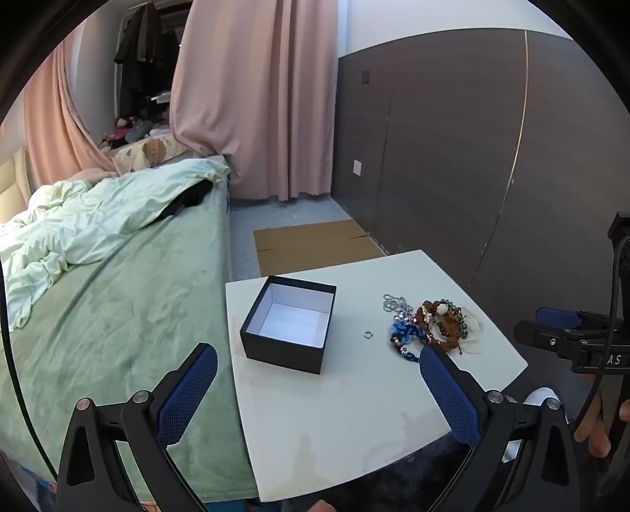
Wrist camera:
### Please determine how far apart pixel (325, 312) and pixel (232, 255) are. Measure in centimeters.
Around 97.6 cm

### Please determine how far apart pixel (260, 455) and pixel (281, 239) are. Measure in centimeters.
Around 123.4 cm

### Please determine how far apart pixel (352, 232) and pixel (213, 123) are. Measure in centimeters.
Around 112.3 cm

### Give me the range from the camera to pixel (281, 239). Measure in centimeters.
Around 136.1 cm

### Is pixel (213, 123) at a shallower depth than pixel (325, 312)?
No

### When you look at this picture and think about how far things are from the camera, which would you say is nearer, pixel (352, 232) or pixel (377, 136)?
Pixel (377, 136)

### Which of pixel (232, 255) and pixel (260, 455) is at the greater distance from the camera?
Pixel (232, 255)

